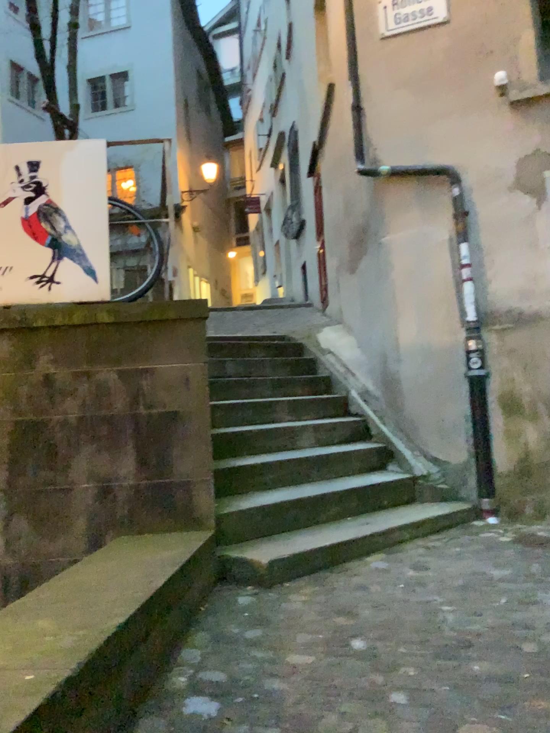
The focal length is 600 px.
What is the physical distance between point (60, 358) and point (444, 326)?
8.46ft

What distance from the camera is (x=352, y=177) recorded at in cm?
490

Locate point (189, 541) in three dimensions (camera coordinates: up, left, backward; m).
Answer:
(-0.83, 0.38, -2.74)

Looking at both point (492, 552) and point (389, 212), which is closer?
point (492, 552)

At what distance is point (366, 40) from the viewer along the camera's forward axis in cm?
461

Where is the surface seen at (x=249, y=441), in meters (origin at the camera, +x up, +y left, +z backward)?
(-0.56, 0.17, -4.07)

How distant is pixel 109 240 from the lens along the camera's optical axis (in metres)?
3.32

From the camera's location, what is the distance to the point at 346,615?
8.20 ft

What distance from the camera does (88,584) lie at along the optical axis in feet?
7.25

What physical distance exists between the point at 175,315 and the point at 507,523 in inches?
92.0

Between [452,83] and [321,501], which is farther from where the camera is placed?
[452,83]

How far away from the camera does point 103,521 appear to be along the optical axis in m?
3.06

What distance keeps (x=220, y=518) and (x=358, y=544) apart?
75cm

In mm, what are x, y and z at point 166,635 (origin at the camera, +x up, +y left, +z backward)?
(-1002, 389, -2178)

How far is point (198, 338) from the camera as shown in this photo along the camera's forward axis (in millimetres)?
3146

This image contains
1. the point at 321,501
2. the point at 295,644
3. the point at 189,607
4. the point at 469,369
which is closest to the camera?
the point at 295,644

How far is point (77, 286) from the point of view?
126 inches

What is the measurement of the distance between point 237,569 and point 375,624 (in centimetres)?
78

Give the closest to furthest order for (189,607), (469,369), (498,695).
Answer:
1. (498,695)
2. (189,607)
3. (469,369)

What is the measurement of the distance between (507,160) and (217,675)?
3.76 meters

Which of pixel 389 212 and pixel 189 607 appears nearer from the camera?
pixel 189 607

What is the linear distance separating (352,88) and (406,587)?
3.72 meters

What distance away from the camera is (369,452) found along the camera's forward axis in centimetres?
422
